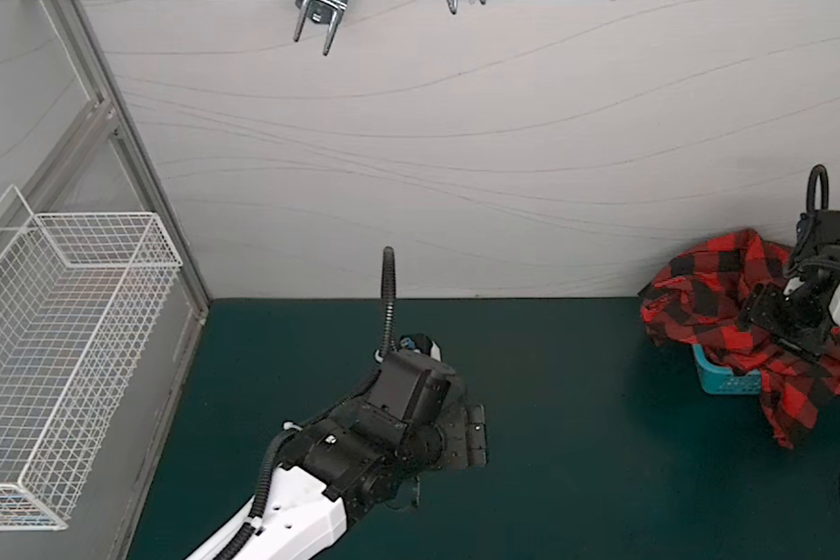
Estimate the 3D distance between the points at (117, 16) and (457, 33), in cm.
45.1
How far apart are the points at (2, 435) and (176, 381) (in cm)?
50.9
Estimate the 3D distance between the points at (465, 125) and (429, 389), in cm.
53.7
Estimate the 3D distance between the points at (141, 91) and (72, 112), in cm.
11.2
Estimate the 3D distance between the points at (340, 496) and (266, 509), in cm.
5.4
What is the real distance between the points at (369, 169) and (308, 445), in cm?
64.6
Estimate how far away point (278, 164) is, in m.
1.070
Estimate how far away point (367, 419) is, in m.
0.595
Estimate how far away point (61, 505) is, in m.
0.597
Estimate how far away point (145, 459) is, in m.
1.081
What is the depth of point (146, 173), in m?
1.044
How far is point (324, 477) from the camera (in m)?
0.523
